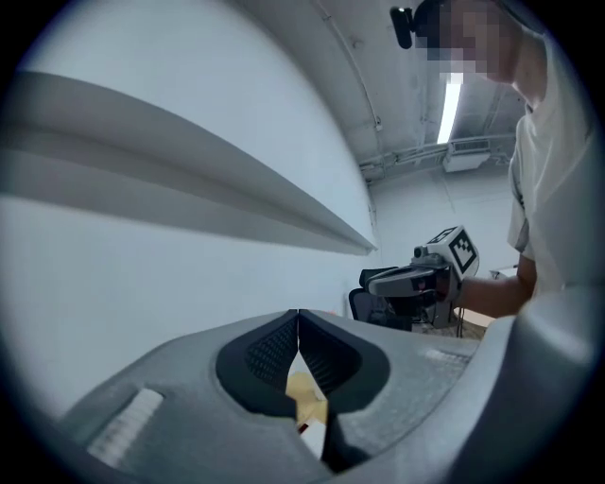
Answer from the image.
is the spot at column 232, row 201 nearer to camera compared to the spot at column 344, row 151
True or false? true
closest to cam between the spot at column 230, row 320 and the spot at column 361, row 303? spot at column 230, row 320
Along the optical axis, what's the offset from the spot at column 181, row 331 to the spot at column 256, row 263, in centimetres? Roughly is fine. 22
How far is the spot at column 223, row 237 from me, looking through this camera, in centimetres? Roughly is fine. 38
